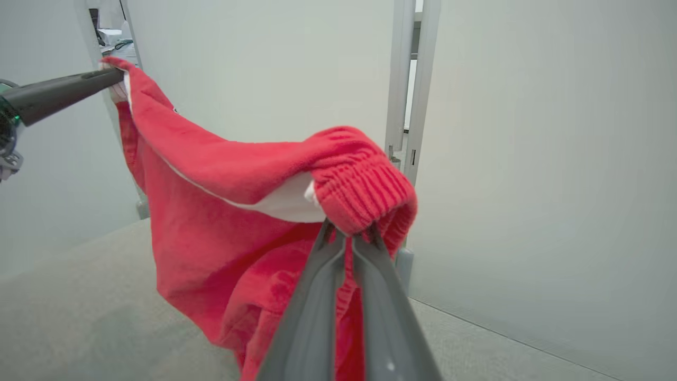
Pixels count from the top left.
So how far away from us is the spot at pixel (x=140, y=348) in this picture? 28.4 cm.
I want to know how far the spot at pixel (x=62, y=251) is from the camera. 44.4 cm.
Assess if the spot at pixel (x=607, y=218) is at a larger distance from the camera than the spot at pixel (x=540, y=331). No.
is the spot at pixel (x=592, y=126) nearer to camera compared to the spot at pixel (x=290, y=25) Yes.
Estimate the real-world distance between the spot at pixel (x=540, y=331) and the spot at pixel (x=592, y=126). 36.7 cm.
